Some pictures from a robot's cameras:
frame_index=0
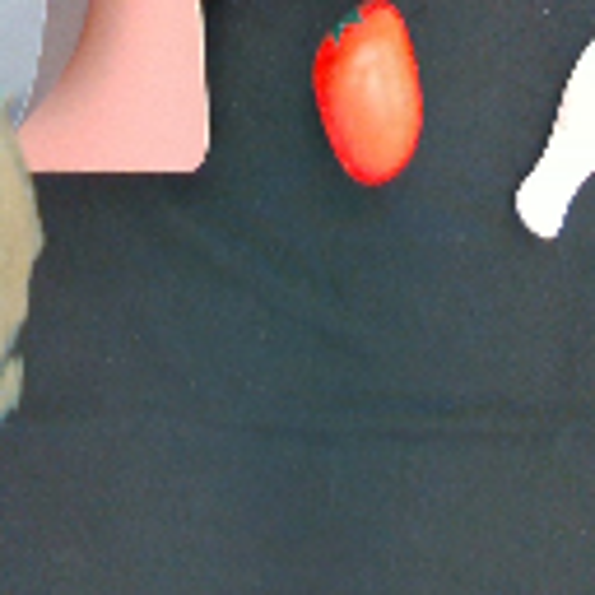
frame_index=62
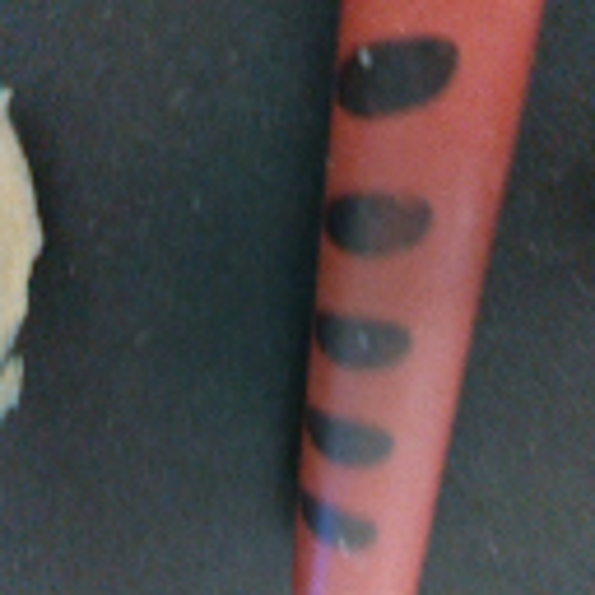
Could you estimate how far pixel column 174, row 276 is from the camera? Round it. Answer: roughly 10cm
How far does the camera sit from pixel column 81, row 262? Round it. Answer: roughly 10cm
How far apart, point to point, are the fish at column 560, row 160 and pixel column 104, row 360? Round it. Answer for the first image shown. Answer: roughly 29cm
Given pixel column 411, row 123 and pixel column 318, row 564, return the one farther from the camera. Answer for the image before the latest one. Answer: pixel column 318, row 564
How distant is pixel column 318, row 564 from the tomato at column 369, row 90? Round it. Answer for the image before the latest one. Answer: roughly 25cm
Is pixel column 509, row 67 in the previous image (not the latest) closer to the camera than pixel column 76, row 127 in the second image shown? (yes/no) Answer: no
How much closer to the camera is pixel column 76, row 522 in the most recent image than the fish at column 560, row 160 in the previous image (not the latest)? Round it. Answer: 22cm
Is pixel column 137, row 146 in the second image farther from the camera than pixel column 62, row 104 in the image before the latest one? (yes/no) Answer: no
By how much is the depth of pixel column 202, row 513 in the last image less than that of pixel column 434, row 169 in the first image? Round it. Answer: 22cm
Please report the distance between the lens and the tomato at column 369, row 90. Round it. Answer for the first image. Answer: roughly 29cm
